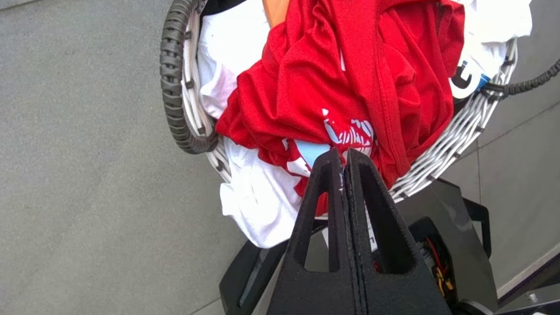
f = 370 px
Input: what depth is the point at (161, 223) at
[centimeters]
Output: Roughly 69.2 cm from the viewpoint.
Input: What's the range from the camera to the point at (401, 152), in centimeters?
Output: Somewhere near 29.8 cm.
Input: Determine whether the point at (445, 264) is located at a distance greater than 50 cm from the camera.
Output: yep
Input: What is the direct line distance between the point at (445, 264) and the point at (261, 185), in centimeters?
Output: I'd say 48.3 cm.
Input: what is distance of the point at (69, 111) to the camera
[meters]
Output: About 0.583 m from the camera.
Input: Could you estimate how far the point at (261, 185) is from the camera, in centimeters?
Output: 37.0 cm or so.
